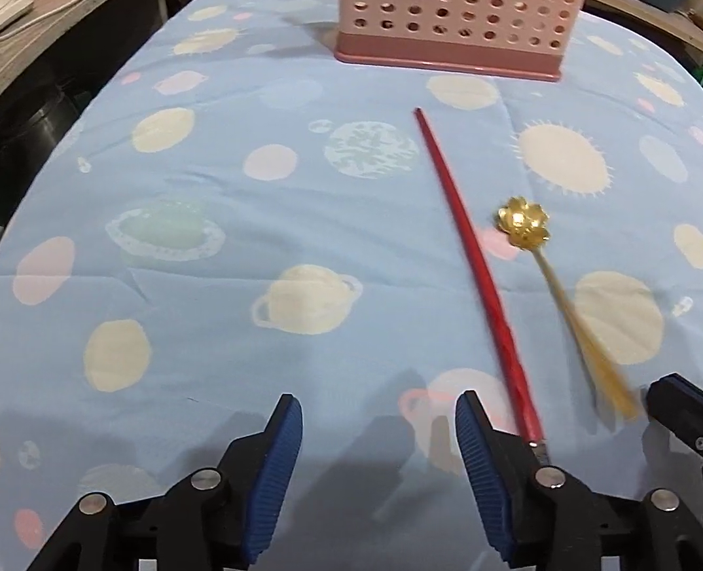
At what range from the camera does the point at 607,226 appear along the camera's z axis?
0.618 feet

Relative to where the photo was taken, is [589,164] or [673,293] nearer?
[673,293]

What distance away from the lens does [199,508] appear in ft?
0.22

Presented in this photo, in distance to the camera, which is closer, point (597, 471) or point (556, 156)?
point (597, 471)

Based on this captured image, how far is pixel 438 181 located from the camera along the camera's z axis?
0.20 metres

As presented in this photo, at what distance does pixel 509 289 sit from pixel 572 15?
0.763ft

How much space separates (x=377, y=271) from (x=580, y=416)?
107 mm

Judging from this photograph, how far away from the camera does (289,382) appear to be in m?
0.15

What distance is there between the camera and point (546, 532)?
0.06 meters

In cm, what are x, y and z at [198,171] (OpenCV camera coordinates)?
(-8.6, -6.4, 20.9)

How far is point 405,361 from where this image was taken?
6.02 inches

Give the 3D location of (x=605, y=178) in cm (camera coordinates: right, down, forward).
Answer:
(15.6, -6.8, 20.8)

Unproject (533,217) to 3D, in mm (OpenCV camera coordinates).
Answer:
(89, -34, 182)

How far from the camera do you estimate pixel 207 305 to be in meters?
0.17

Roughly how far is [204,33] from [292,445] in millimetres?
378

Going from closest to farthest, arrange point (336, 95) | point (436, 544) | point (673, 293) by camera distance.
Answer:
point (436, 544)
point (673, 293)
point (336, 95)

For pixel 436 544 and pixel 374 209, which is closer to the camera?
pixel 436 544

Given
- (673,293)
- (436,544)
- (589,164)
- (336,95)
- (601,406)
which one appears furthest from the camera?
(336,95)

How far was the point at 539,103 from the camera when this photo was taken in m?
0.24

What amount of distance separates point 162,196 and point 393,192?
0.12 m

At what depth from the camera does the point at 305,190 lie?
199 mm

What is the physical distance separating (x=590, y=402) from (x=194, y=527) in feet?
0.49

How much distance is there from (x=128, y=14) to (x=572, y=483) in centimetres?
71.4
